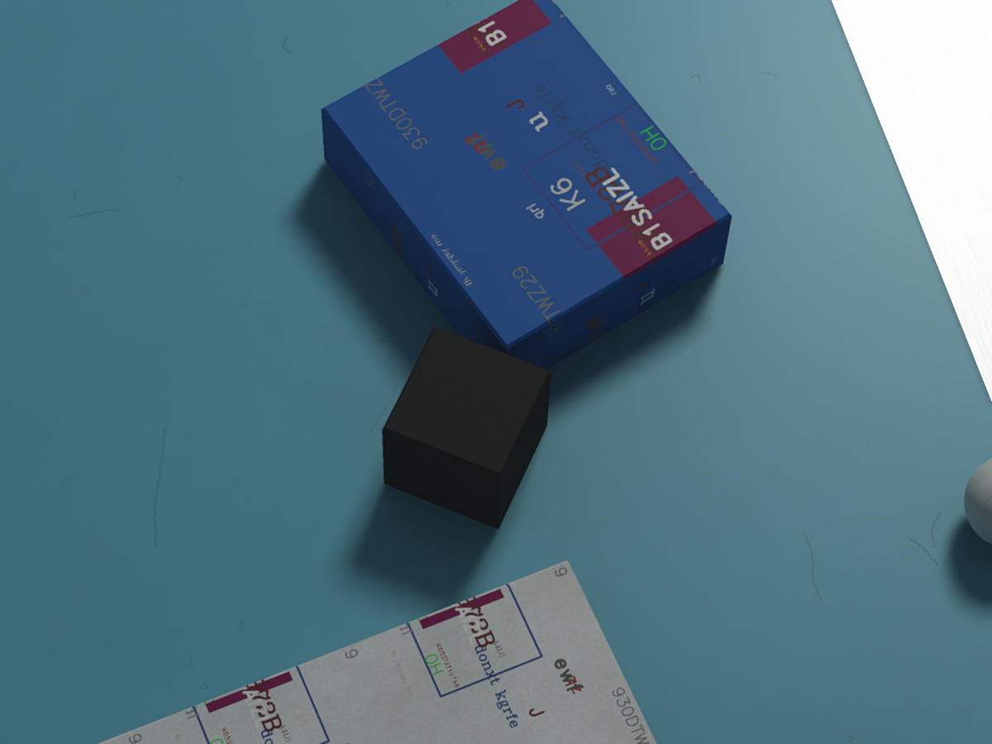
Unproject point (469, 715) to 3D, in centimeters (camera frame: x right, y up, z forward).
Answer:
(-0.7, -8.9, 72.1)

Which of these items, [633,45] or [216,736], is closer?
[216,736]

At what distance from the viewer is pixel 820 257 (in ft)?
2.622

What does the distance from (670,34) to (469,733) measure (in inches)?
9.19

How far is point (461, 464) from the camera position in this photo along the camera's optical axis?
2.398ft

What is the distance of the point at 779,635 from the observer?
2.444 feet

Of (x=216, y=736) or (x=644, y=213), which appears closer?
(x=216, y=736)

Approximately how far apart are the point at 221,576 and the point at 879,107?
0.791 feet

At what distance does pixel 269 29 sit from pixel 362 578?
18.1 cm

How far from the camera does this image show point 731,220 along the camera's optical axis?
77.5cm

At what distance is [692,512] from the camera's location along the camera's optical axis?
761mm

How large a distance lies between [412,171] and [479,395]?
76mm

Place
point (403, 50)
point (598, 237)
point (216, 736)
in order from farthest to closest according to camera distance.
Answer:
point (403, 50) → point (598, 237) → point (216, 736)

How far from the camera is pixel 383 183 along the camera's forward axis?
2.543 ft

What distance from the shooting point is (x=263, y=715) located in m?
0.720

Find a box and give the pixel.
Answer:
[525,185]

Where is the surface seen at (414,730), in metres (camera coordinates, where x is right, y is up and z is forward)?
(-0.021, -0.092, 0.719)

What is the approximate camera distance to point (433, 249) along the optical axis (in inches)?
30.14
